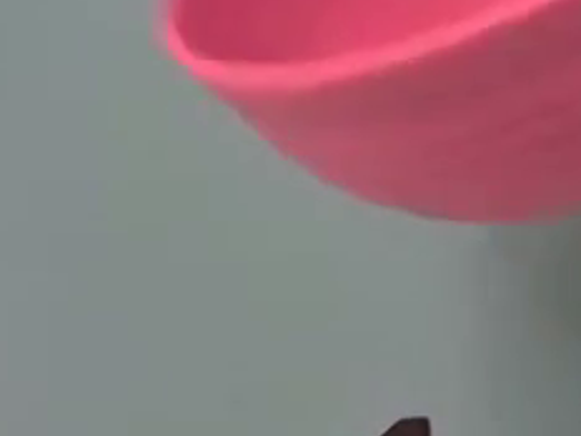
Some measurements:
Any idea how far the surface at [63, 181] is from the surface at [11, 261]? Measure in mm.
Answer:
48mm.
Taking depth into account, what's the distance between the surface at [66, 379] and the surface at [306, 191]? Measure in mm.
Answer:
136mm.
What's the distance from my viewpoint to the surface at [236, 364]? Measure in mm.
Answer:
349mm.
